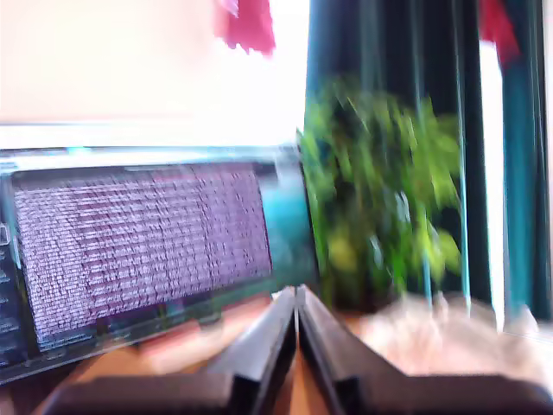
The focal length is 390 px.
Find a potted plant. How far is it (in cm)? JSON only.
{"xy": [381, 160], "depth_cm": 83.9}
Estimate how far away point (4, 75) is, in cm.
51.0
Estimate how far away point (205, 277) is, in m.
0.609
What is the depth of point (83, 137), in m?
0.526
